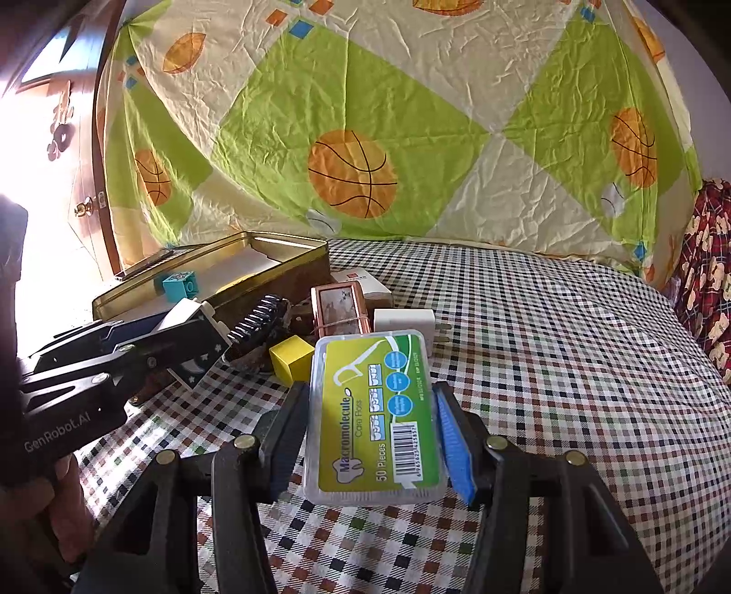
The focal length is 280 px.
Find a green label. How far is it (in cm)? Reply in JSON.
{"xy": [377, 430], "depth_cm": 9.7}
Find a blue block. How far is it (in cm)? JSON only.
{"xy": [181, 285], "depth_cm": 29.7}
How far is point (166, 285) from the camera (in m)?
0.30
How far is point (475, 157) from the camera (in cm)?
37.3
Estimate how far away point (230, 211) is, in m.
0.52
